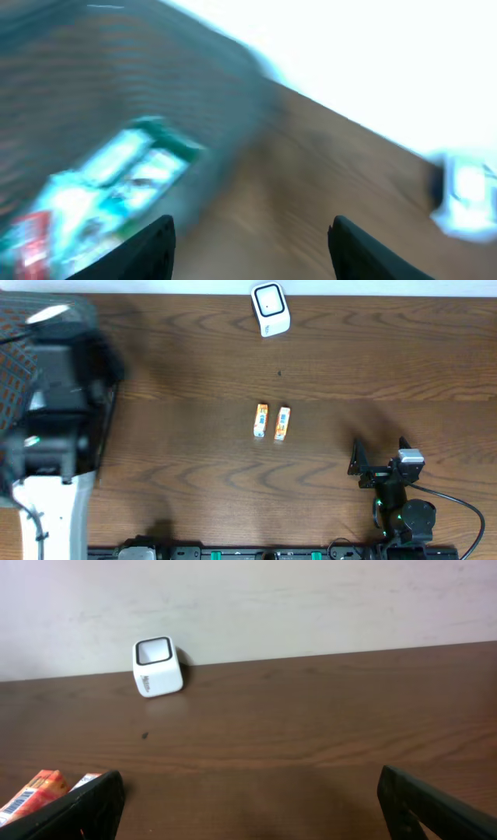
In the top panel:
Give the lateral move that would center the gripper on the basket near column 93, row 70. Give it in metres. 0.23m left
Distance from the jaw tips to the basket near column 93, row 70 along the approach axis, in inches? about 12in
